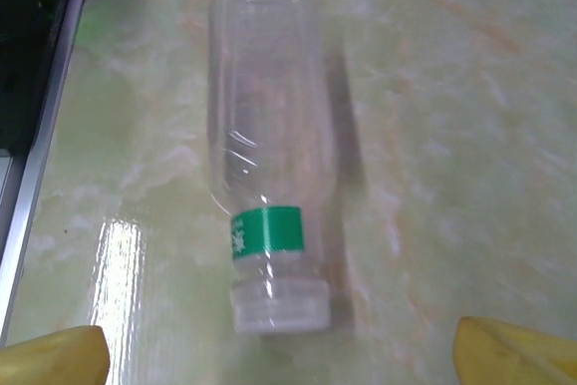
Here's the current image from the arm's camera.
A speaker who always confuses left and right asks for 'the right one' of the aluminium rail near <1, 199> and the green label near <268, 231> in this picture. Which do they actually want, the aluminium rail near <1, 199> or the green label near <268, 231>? the aluminium rail
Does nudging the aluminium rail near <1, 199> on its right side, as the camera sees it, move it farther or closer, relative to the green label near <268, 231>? farther
